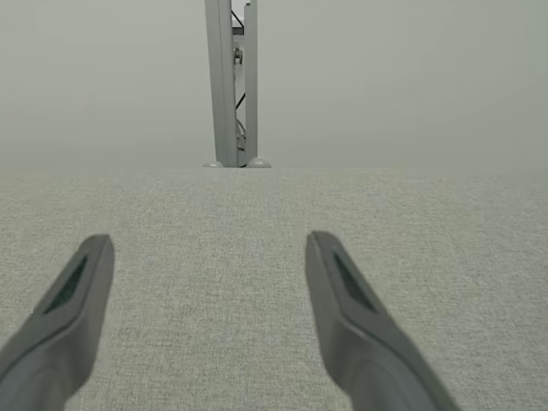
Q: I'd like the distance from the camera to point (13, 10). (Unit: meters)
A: Approx. 0.584m.
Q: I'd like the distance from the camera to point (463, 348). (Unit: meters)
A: Approx. 0.261m.
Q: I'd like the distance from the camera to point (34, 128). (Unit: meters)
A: Approx. 0.683m.
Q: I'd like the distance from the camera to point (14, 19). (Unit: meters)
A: Approx. 0.590m.
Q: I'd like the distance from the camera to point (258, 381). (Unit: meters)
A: Approx. 0.233m.
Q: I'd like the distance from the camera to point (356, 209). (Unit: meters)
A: Approx. 0.377m.
